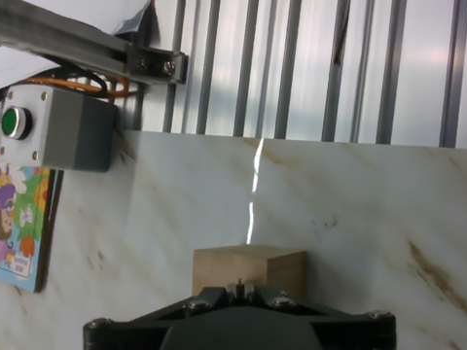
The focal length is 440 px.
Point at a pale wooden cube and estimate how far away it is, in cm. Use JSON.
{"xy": [267, 265], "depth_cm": 27.2}
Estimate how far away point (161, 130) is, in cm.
41.2
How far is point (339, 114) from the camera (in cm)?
32.0
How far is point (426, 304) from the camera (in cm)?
27.7
